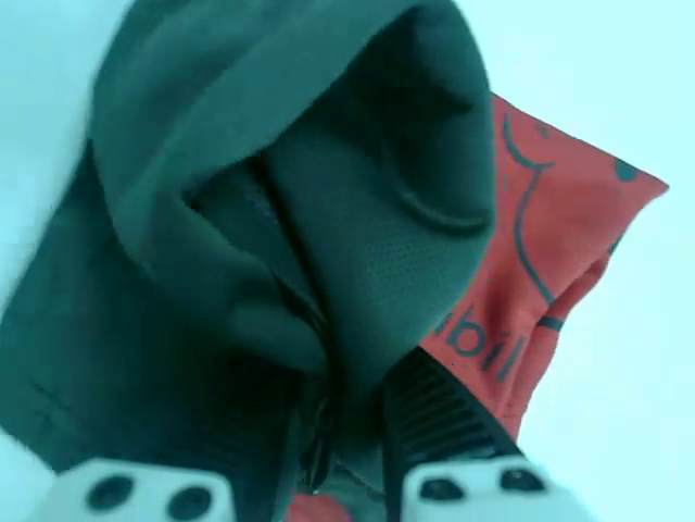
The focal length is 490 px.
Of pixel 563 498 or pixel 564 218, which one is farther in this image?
pixel 564 218

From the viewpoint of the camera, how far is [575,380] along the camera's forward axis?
0.818 ft

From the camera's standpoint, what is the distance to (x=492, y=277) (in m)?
0.171

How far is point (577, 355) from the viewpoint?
248 millimetres

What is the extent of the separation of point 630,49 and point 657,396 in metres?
0.175

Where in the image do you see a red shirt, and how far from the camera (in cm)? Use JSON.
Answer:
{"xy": [542, 284], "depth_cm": 16.9}

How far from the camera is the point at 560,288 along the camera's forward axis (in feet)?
0.560

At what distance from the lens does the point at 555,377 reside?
247 mm

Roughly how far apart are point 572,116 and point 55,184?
0.227m

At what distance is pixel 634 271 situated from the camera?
246 mm

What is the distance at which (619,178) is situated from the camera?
168 millimetres

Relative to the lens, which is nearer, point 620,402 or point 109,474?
point 109,474

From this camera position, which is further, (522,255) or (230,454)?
(522,255)

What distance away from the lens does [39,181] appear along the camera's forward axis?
7.69 inches

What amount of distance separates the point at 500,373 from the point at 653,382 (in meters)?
0.138

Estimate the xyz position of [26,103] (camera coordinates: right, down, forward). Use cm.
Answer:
(-13.0, -6.2, 19.2)

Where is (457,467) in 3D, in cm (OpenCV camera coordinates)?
(1.6, 3.3, 7.8)

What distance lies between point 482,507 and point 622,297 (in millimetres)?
213
